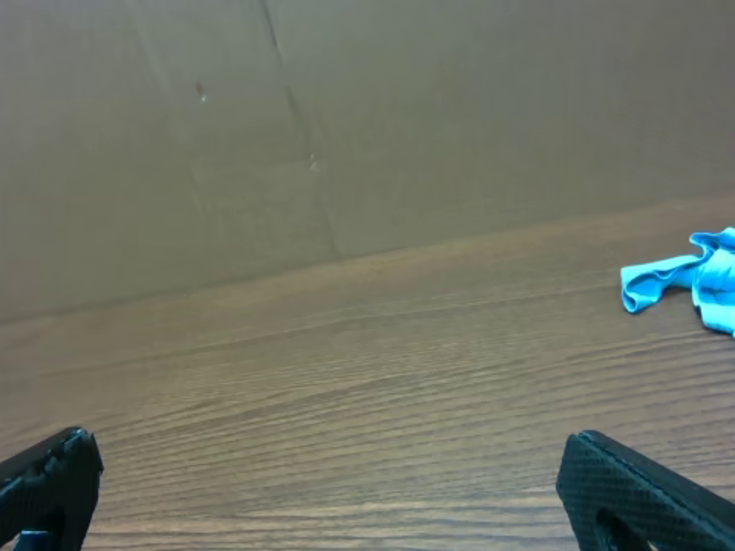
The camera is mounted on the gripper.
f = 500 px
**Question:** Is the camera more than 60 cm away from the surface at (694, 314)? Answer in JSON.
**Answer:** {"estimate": false}

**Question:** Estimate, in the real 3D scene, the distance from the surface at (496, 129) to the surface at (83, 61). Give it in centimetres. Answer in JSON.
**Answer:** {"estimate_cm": 47.5}

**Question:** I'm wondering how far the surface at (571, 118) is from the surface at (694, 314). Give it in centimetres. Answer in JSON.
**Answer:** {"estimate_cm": 25.4}

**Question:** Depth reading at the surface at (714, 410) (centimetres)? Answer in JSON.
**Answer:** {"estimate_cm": 31.6}

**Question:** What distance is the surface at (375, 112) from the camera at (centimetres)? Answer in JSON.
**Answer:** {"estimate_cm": 55.8}

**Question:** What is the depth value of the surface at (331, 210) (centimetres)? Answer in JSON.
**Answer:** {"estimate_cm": 61.3}

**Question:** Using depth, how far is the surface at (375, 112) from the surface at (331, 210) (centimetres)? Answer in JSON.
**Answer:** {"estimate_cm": 12.8}

